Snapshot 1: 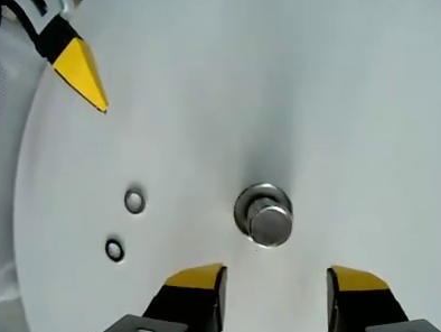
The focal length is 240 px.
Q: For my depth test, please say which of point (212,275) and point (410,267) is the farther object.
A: Point (410,267)
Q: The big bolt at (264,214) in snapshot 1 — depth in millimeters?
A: 92 mm
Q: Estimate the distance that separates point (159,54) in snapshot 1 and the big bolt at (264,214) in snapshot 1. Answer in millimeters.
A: 157 mm
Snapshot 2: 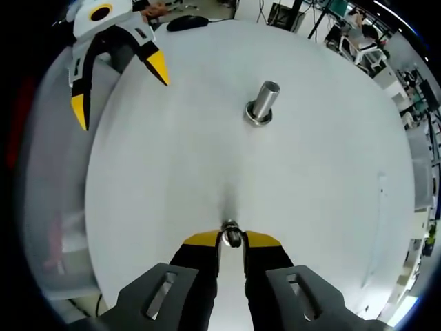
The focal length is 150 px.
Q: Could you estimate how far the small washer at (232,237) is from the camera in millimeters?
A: 118 mm
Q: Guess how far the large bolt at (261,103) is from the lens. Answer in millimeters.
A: 150 mm
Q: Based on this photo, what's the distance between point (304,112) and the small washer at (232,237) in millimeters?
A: 212 mm
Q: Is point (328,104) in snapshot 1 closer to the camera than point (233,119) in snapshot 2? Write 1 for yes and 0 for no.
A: 1
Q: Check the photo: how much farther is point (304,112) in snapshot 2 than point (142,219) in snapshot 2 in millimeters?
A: 48 mm
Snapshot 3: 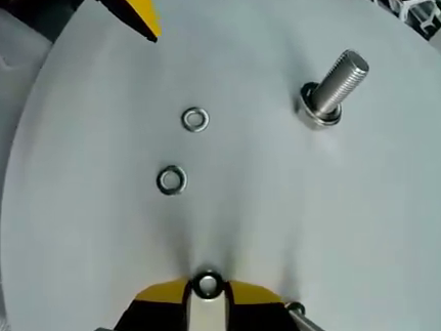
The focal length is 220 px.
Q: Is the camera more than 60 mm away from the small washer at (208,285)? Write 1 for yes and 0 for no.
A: 1
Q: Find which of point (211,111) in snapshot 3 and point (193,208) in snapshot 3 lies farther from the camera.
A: Point (211,111) in snapshot 3
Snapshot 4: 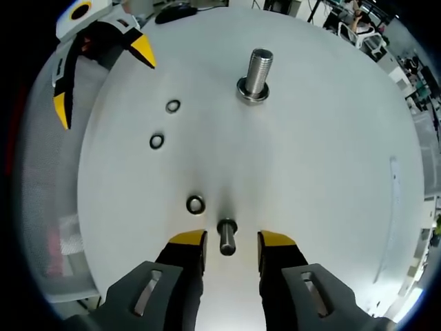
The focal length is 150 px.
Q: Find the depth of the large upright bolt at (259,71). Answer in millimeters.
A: 109 mm
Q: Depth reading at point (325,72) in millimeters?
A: 176 mm
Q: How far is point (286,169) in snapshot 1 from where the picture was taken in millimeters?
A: 158 mm
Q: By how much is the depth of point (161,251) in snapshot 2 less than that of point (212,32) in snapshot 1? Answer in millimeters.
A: 28 mm
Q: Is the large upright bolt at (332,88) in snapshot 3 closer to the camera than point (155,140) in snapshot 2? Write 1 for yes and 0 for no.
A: 1
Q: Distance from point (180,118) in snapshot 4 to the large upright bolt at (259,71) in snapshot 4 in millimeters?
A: 97 mm
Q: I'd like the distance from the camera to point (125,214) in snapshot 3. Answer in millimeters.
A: 122 mm
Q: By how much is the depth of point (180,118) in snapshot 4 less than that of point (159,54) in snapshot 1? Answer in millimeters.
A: 25 mm
